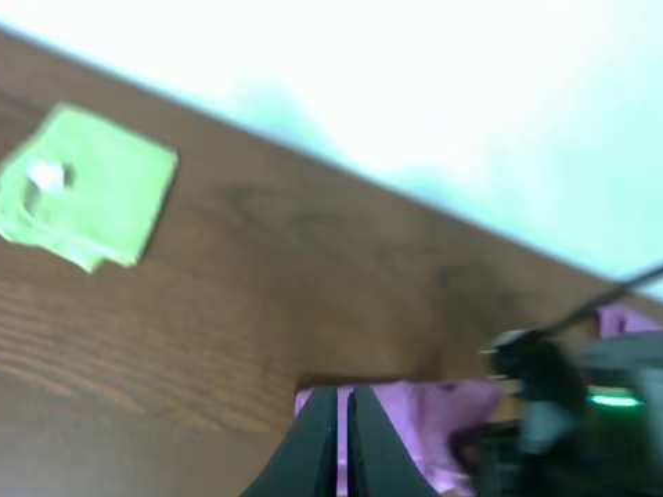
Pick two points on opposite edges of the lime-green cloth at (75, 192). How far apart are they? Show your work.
Physical size ~ 14.9 cm
Endpoints: (53, 251), (104, 118)
Size in pixels = sqrt((104 - 53)**2 + (251 - 118)**2) = 142 px
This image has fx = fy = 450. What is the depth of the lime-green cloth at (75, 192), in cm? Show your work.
Distance = focal length * physical size / size in pixels = 450 * 14.9 / 142 = 47.2 cm
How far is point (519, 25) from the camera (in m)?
0.439
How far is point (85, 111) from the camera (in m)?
0.502
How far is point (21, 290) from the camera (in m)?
0.410
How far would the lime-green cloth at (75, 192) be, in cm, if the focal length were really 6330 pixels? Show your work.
Distance = focal length * physical size / size in pixels = 6330 * 14.9 / 142 = 664.2 cm
